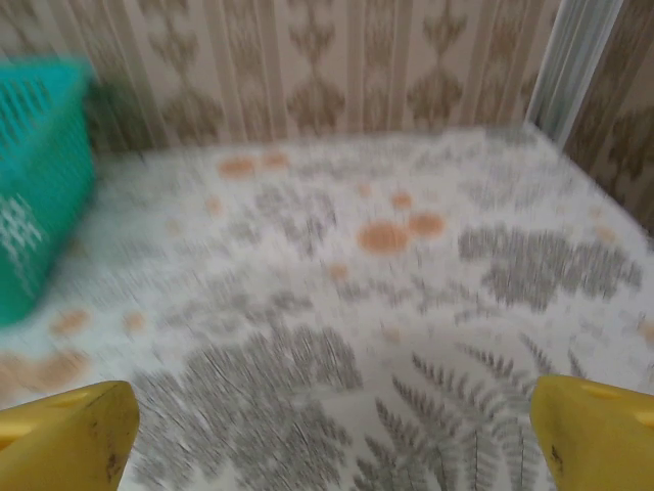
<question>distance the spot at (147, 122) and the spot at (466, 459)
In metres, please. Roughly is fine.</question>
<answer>0.45m.</answer>
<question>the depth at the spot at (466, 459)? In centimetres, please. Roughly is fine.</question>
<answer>20cm.</answer>
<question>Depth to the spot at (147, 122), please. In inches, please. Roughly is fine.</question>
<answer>18in.</answer>
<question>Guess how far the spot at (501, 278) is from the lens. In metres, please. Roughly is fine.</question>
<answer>0.29m.</answer>
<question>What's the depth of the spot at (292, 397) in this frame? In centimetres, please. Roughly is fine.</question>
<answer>23cm.</answer>
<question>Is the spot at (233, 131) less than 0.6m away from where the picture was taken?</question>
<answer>Yes.</answer>
